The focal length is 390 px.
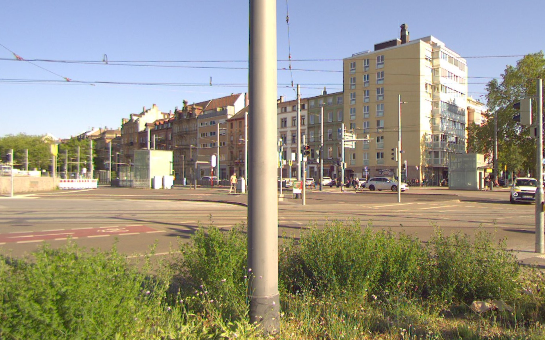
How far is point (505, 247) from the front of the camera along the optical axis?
7.83 m

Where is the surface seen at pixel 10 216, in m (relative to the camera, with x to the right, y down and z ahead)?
(-9.04, 1.56, 14.77)

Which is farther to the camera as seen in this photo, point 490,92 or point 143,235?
point 490,92

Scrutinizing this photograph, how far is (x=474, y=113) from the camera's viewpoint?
245ft

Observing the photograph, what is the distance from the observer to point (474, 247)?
8.14 m

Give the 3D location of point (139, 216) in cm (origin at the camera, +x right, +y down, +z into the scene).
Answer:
(-466, 159, 1455)

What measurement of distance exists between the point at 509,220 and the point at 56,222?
1431cm

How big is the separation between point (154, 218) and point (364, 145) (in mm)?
59173

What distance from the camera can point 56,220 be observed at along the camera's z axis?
13.6 m

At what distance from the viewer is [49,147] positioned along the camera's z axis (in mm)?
41678

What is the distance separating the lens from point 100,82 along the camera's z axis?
2040 cm

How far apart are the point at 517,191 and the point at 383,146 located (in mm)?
44240

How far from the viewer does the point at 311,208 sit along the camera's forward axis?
56.4 ft

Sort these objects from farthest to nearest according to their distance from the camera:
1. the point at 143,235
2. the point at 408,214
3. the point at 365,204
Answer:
1. the point at 365,204
2. the point at 408,214
3. the point at 143,235

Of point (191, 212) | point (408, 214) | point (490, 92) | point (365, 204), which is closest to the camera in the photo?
point (408, 214)

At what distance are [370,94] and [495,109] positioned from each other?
20762 mm

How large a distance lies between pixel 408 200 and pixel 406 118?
43849 mm

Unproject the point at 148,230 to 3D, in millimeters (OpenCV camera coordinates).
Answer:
(-3233, 1535, 10807)

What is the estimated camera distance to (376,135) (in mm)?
67605

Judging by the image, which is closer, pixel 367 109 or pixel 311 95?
pixel 367 109

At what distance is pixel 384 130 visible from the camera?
214 ft

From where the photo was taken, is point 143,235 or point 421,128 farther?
point 421,128

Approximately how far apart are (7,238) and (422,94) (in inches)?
2439
